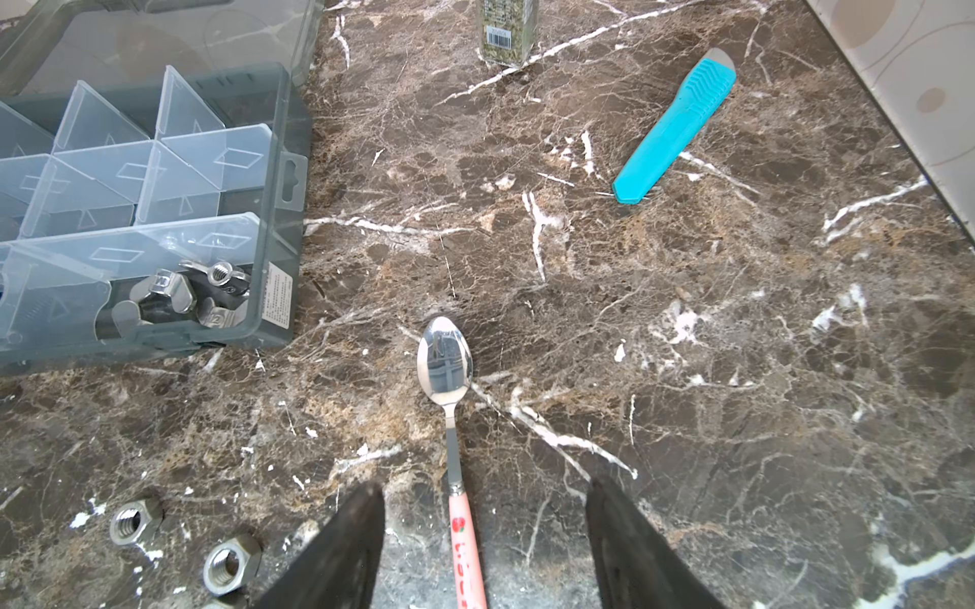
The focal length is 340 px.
**i need the depth for the spoon located at (445, 363)
Roughly is fine. Answer in a sentence.**
It's 204 mm away.

**Camera view: the spoon located at (445, 363) left or right of the gripper? Tell me briefly.**
left

